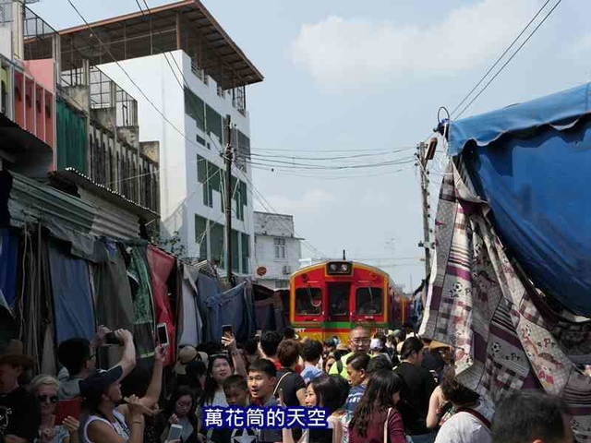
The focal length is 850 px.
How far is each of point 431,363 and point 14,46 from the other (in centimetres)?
1669

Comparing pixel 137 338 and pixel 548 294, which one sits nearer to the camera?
pixel 548 294

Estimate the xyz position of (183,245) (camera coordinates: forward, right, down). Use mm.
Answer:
(36500, -4843, 1016)

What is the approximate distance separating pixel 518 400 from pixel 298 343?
5320 millimetres

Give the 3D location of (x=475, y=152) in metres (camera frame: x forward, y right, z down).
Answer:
(4.55, 0.97, -0.37)

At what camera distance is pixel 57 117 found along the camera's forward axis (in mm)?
24219

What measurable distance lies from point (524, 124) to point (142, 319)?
5491 mm

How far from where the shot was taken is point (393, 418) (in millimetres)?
5902

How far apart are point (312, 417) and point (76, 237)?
291 cm

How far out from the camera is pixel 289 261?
66250 millimetres

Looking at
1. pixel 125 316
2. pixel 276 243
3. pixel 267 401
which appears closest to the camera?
pixel 267 401

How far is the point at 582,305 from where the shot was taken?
4309mm

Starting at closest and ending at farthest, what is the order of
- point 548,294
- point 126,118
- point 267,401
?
point 548,294
point 267,401
point 126,118

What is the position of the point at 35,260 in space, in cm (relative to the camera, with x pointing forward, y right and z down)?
(637, -196, 30)

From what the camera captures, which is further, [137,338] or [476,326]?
[137,338]

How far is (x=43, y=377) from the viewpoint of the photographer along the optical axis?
5.61 m

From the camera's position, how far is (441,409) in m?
6.96

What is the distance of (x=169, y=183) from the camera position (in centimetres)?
3744

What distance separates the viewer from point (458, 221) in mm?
4527

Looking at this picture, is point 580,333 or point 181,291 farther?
point 181,291

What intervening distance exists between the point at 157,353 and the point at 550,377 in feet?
10.4

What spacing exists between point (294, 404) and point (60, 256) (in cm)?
228

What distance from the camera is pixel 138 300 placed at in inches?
352
